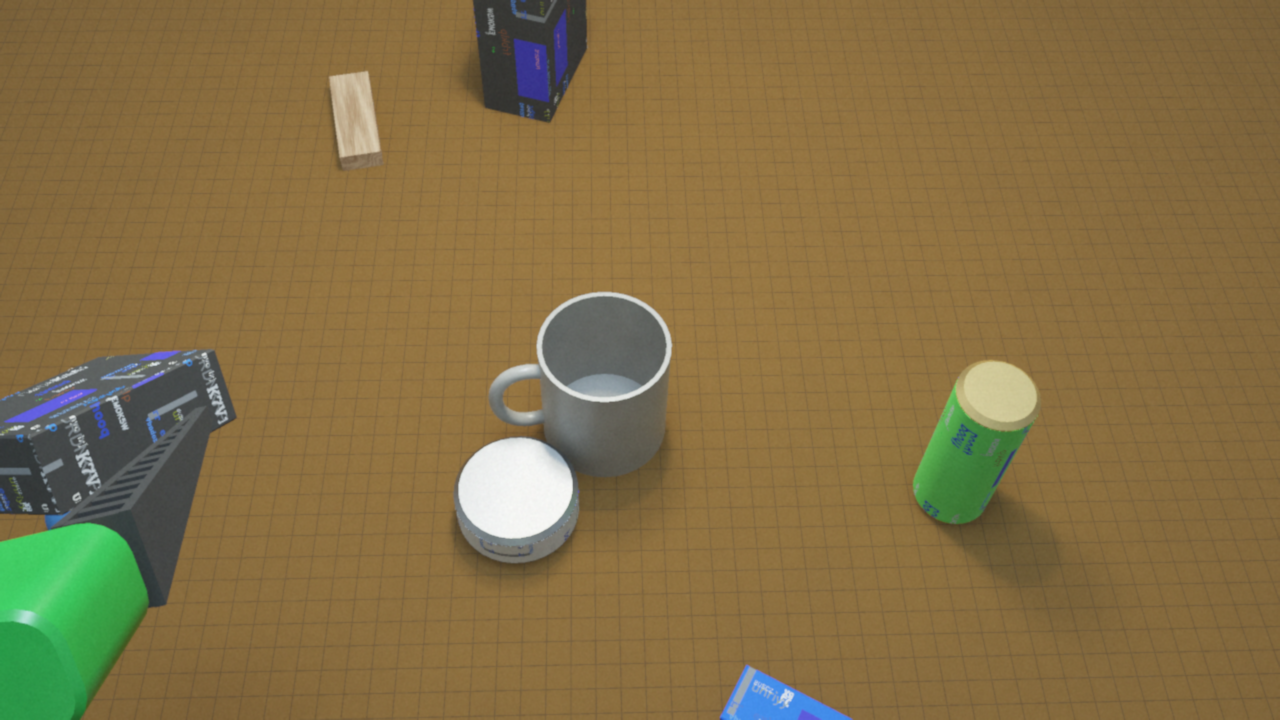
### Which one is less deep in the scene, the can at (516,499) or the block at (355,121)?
The can.

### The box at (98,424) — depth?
0.399 m.

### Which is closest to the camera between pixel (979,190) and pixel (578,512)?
Pixel (578,512).

